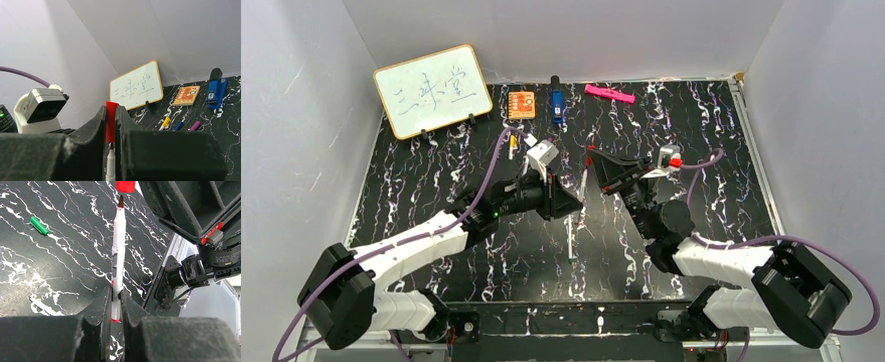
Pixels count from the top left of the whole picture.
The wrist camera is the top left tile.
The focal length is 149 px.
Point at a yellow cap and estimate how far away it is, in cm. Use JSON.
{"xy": [164, 123], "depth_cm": 50.7}
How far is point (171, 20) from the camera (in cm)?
55.3
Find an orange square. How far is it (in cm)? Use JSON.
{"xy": [186, 95], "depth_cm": 56.1}
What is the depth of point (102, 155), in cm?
10.0
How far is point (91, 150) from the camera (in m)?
0.06
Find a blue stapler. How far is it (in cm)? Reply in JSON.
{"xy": [214, 90], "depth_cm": 44.5}
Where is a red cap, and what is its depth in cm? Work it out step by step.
Position in the image: (110, 130)
Edge pixels: (112, 142), (112, 102)
Span in the image = 142 - 102 = 40 px
True span ≈ 4.0 cm
Distance from the camera = focal length · true span / span in the image = 149 · 4.0 / 40 = 14.9 cm
